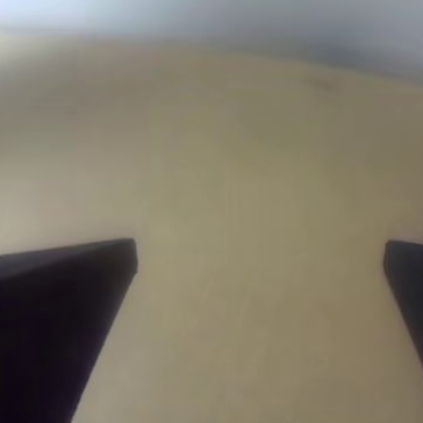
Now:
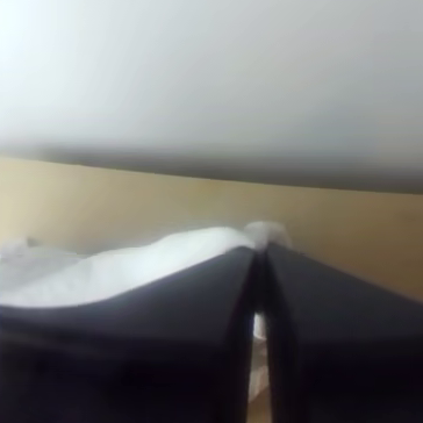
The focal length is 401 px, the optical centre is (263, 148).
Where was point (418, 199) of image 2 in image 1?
[332, 70]
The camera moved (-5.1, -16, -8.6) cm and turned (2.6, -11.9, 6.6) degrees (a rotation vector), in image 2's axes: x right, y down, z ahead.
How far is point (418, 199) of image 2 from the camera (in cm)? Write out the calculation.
In image 1: (332, 70)
Lens distortion: too large to triangulate
Depth ≈ 53.5 cm
